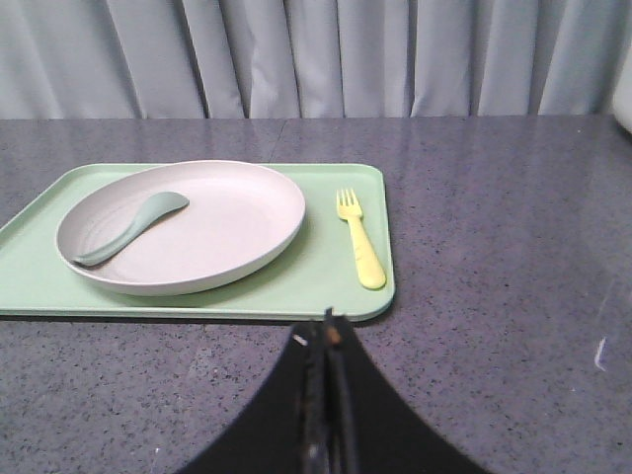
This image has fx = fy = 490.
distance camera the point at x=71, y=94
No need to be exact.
Around 0.78 metres.
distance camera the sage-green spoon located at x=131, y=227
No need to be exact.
Around 0.47 metres.
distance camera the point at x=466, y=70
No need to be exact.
Around 0.70 metres.
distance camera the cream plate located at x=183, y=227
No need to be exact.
Around 0.49 metres.
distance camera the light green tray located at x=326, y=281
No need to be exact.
Around 0.40 metres.
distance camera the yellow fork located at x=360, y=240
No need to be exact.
Around 0.44 metres.
